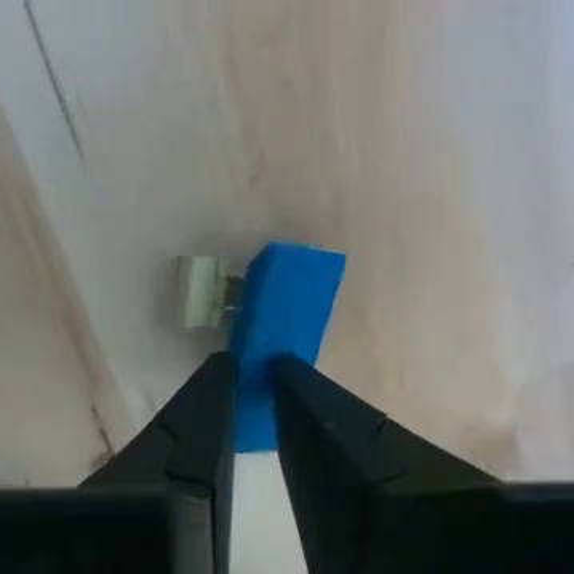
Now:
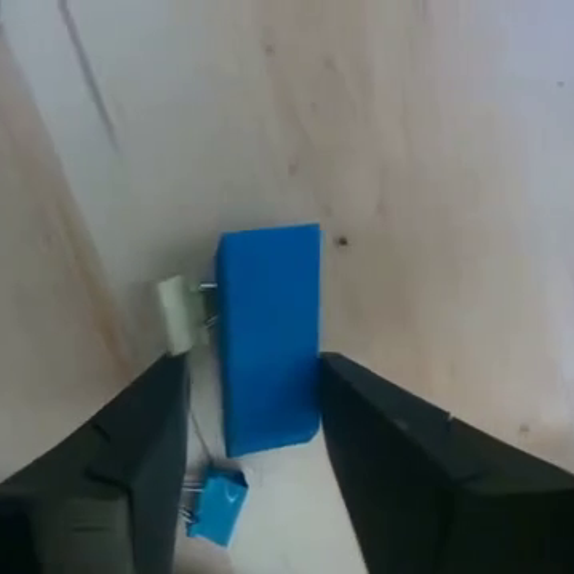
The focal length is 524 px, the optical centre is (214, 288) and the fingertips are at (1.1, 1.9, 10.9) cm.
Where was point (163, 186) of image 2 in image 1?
[130, 195]
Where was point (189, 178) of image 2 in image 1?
[153, 187]
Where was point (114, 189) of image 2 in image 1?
[83, 198]
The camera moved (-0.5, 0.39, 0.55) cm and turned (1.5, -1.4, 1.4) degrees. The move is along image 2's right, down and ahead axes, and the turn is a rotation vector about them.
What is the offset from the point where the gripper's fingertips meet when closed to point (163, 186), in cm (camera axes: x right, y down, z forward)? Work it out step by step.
Match in image 1: (130, 195)
Lens distortion: small
With the camera's turn undone = (130, 195) rotated by (-1.5, 1.4, -1.4) degrees = (141, 211)
Disparity in y = 211 - 186 = 25 px
Pixels from centre = 211 - 288 = -77 px
Depth = (focal length · move down - pixels from centre · move ahead) / disparity = (524 · 0.39 - (-77) · 0.55) / 25 = (204.36 - (-42.35)) / 25 = 246.71 / 25 = 9.9 cm
Right of the camera = (x - centre x) · depth / focal length = (163 - 214) · 9.9 / 524 = -1.0 cm
Down from the camera = (y - centre y) · depth / focal length = (186 - 288) · 9.9 / 524 = -1.9 cm
Offset = (right, down, depth) - fingertips = (-1.0, -1.9, 9.9) - (1.1, 1.9, 10.9) = (-2.1, -3.8, -1.0) cm
If I closed now, would that point be between the fingertips? no
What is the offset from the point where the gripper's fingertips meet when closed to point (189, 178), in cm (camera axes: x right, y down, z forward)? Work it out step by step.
Match in image 1: (153, 187)
Lens distortion: small
With the camera's turn undone = (153, 187) rotated by (-1.5, 1.4, -1.4) degrees = (164, 203)
Disparity in x = 164 - 189 = -25 px
Pixels from centre = 164 - 214 = -50 px
Depth = (focal length · move right - pixels from centre · move ahead) / disparity = (524 · (-0.5) - (-50) · 0.55) / (-25) = (-262 - (-27.5)) / (-25) = -234.5 / (-25) = 9.4 cm
Right of the camera = (x - centre x) · depth / focal length = (189 - 214) · 9.4 / 524 = -0.4 cm
Down from the camera = (y - centre y) · depth / focal length = (178 - 288) · 9.4 / 524 = -2.0 cm
Offset = (right, down, depth) - fingertips = (-0.4, -2.0, 9.4) - (1.1, 1.9, 10.9) = (-1.5, -3.9, -1.5) cm
If I closed now, would that point be between the fingertips? no
